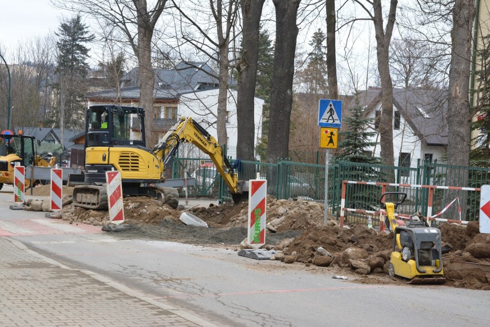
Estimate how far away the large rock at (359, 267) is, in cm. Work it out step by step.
Edge pixels: (350, 266), (370, 266)
Physical span ≈ 32.7 cm
Span in pixels = 370 - 350 = 20 px
Focal length ≈ 620 px
Distance from the camera = focal length · physical span / span in pixels = 620 · 32.7 / 20 = 1013.7 cm
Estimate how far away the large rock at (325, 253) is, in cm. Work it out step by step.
Edge pixels: (317, 248), (332, 258)
Physical span ≈ 32.8 cm
Span in pixels = √((332 - 317)² + (258 - 248)²) = 18 px
Distance from the camera = focal length · physical span / span in pixels = 620 · 32.8 / 18 = 1129.8 cm
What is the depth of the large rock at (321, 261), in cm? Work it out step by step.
Edge pixels: (312, 260), (332, 261)
Physical span ≈ 35.2 cm
Span in pixels = √((332 - 312)² + (261 - 260)²) = 20 px
Distance from the camera = focal length · physical span / span in pixels = 620 · 35.2 / 20 = 1091.2 cm
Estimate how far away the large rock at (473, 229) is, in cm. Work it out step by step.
Edge pixels: (471, 220), (471, 237)
Physical span ≈ 31.3 cm
Span in pixels = 237 - 220 = 17 px
Distance from the camera = focal length · physical span / span in pixels = 620 · 31.3 / 17 = 1141.5 cm
